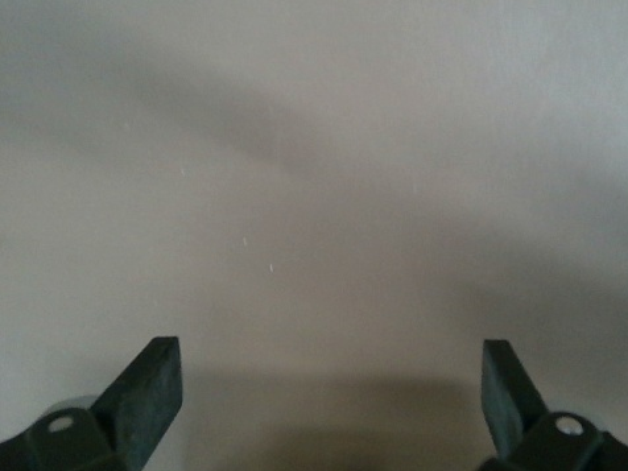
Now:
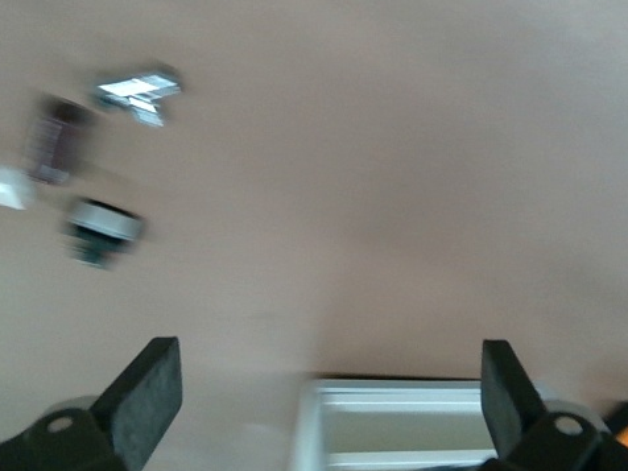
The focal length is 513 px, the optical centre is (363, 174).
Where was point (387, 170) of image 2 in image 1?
[213, 176]
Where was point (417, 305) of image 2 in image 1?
[307, 384]
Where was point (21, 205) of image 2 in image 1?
out of view
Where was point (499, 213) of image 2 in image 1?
[389, 233]
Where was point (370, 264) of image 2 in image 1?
[223, 321]
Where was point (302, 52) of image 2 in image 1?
[63, 10]
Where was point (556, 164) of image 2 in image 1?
[452, 153]
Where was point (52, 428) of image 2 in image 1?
on the gripper
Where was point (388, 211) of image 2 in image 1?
[230, 238]
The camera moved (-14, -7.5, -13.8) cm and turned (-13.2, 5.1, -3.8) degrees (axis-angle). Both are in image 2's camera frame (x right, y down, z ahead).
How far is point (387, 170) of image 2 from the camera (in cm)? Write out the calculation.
Same point in image 1: (213, 176)
Lens distortion: small
With the camera's turn undone = (213, 176) rotated by (13.2, -5.1, 3.8) degrees = (161, 42)
Disparity in x = 161 − 387 = -226 px
Pixels from centre = 161 − 363 = -202 px
Depth = (focal length × move right − pixels from centre × move ahead) ÷ disparity = (513 × (-14) − (-202) × (-13.8)) ÷ (-226) = (-7182 − 2787.6) ÷ (-226) = -9969.6 ÷ (-226) = 44.1 cm
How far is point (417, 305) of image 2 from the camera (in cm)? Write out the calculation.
Same point in image 1: (307, 384)
Lens distortion: small
With the camera's turn undone = (307, 384) rotated by (13.2, -5.1, 3.8) degrees = (256, 252)
Disparity in x = 256 − 417 = -161 px
Pixels from centre = 256 − 363 = -107 px
Depth = (focal length × move right − pixels from centre × move ahead) ÷ disparity = (513 × (-14) − (-107) × (-13.8)) ÷ (-161) = (-7182 − 1476.6) ÷ (-161) = -8658.6 ÷ (-161) = 53.8 cm
